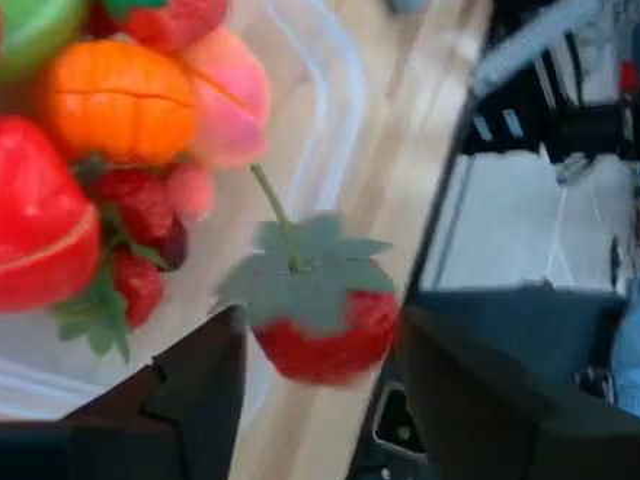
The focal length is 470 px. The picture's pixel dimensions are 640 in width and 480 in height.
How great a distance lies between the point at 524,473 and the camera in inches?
2.46

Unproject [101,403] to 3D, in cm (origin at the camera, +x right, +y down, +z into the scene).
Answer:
(-2.9, 2.2, 6.0)

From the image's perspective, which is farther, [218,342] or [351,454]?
[351,454]

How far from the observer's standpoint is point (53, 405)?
0.176 metres

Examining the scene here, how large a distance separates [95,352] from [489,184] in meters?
2.402

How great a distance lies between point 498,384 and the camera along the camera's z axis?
7.0cm

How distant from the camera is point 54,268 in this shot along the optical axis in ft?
0.413

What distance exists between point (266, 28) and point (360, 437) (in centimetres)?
27.6

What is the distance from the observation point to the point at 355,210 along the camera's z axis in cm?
33.3

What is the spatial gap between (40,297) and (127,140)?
54 millimetres

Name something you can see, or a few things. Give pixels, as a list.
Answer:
- strawberry (323, 333)

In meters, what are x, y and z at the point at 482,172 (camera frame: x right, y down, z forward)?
(0.761, -0.320, 2.302)

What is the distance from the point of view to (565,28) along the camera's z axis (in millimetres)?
479

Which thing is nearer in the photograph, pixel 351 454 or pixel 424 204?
pixel 351 454

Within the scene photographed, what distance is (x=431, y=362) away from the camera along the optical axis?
8.8 cm

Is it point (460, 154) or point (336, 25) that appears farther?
point (460, 154)

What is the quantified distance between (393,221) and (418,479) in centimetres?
18.3

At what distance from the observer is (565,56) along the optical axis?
2.094ft
